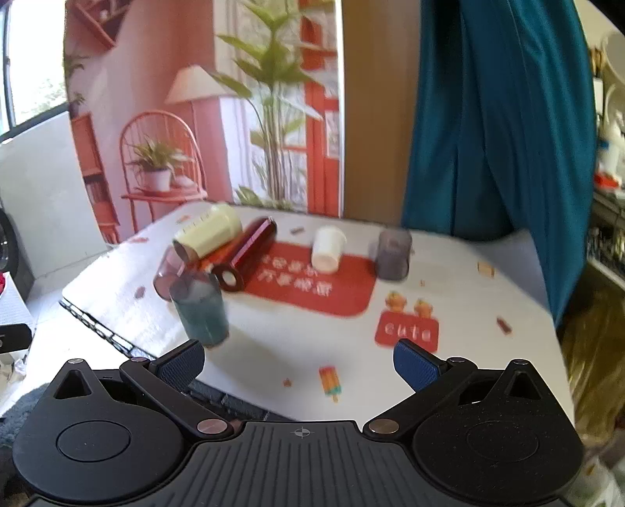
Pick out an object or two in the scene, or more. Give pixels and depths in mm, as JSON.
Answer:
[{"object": "teal curtain", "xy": [488, 136], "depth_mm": 405}]

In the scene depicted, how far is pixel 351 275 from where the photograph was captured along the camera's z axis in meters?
0.53

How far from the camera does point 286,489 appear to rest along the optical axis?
0.131 feet

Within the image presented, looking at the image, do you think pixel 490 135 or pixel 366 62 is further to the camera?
pixel 366 62

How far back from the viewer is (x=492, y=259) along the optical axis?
1.795 ft

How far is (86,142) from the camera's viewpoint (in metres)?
0.96

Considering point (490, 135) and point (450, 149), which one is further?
point (450, 149)

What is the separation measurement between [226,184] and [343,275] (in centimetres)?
66.7

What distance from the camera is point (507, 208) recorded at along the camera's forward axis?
48.0cm

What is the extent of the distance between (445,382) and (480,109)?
53.9 centimetres

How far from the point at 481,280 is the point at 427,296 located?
14.2cm

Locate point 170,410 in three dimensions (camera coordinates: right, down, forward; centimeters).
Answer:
(-3.2, 3.4, 6.1)

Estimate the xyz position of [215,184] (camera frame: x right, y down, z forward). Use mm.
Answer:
(-320, -324, 1008)

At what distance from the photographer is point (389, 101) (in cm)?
58.6

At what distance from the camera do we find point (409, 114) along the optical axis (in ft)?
1.81

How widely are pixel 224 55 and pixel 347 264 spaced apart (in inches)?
29.78

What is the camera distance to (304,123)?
808 millimetres
